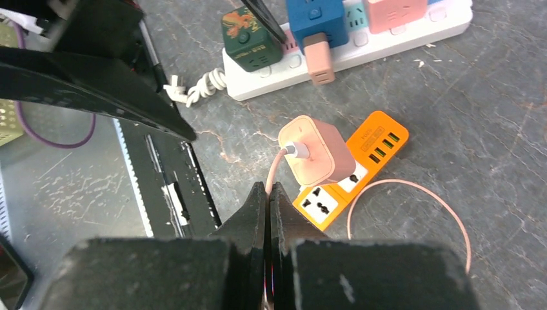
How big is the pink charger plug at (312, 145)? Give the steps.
True size ≈ 4.5 cm
Edge pixels: (298, 116), (332, 182)
Size in pixels = √((332 - 298)² + (182 - 116)²) = 74 px
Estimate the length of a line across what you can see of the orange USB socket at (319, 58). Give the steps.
True size ≈ 2.6 cm
Edge pixels: (306, 61), (330, 56)
Size in pixels = √((330 - 306)² + (61 - 56)²) = 25 px
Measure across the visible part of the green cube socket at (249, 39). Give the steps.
True size ≈ 5.1 cm
Edge pixels: (231, 57), (263, 27)
Size in pixels = √((263 - 231)² + (57 - 27)²) = 44 px
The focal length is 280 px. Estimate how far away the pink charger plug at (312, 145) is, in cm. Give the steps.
Distance = focal length × true size / size in pixels = 280 × 4.5 / 74 = 17.0 cm
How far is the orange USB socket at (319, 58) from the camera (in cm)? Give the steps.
Distance = focal length × true size / size in pixels = 280 × 2.6 / 25 = 29.1 cm
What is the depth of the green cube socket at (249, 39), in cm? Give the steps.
Distance = focal length × true size / size in pixels = 280 × 5.1 / 44 = 32.5 cm
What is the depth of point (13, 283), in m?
0.522
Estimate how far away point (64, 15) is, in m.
0.139
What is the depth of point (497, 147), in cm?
29.7
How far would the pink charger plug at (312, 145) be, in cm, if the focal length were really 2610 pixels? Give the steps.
Distance = focal length × true size / size in pixels = 2610 × 4.5 / 74 = 158.7 cm
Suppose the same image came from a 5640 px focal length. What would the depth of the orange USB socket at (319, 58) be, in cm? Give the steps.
Distance = focal length × true size / size in pixels = 5640 × 2.6 / 25 = 586.6 cm
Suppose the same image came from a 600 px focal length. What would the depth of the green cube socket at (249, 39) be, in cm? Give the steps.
Distance = focal length × true size / size in pixels = 600 × 5.1 / 44 = 69.5 cm
